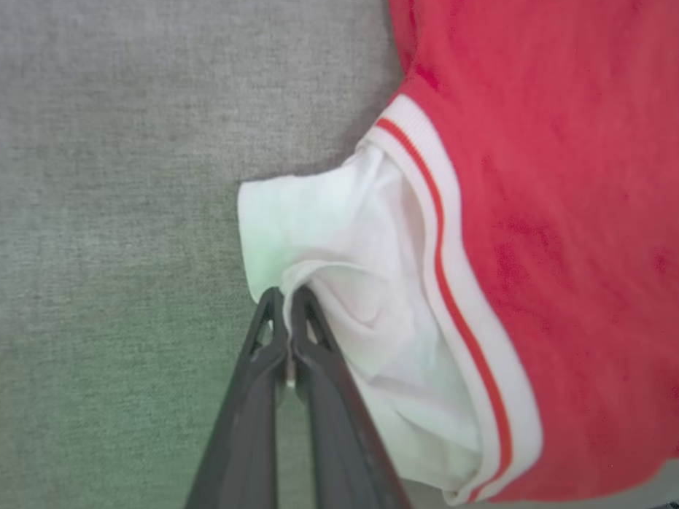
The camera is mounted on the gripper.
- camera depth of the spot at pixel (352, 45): 12.6cm.
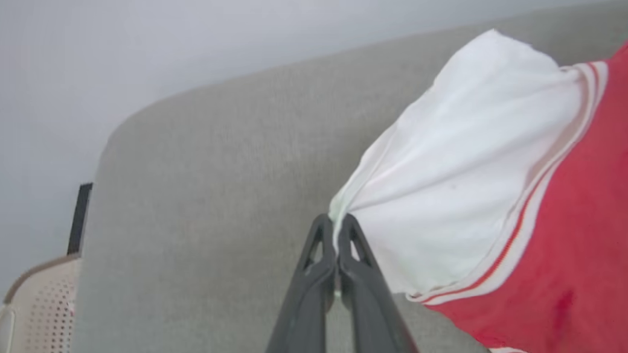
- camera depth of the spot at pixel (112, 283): 29.3cm.
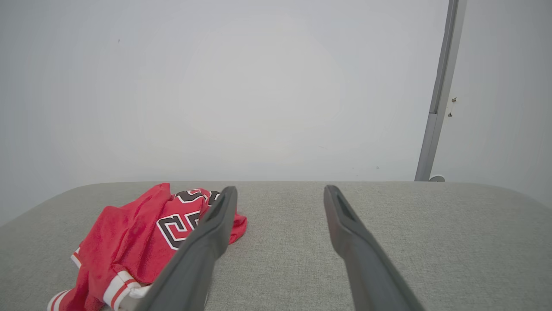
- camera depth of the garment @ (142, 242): 21.8cm.
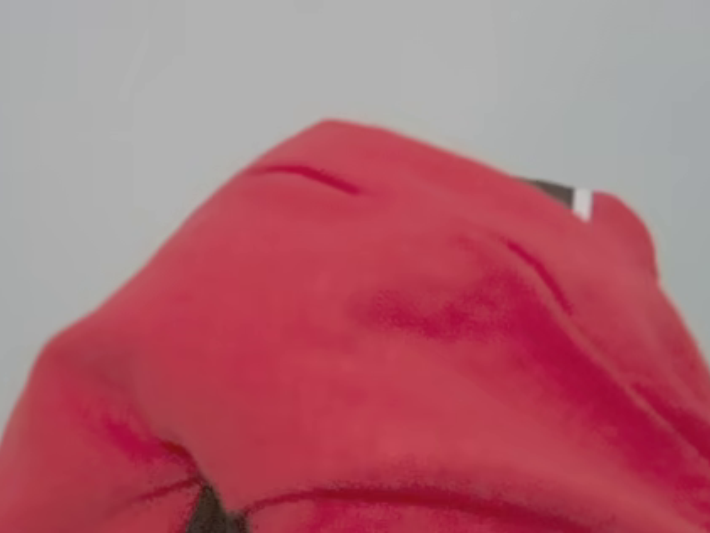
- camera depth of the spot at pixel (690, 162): 44.9cm.
